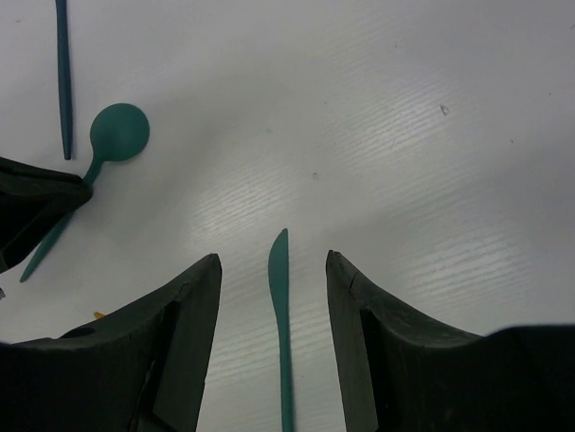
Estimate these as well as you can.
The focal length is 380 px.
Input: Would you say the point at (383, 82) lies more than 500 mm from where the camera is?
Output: No.
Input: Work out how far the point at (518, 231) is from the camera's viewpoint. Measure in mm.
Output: About 232 mm from the camera.
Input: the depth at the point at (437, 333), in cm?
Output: I'd estimate 7.1 cm.
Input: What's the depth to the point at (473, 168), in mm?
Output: It's 235 mm away.
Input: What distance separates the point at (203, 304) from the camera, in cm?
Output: I'd say 11.7 cm.
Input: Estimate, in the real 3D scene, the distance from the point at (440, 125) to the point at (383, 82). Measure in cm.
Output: It comes to 4.6 cm.
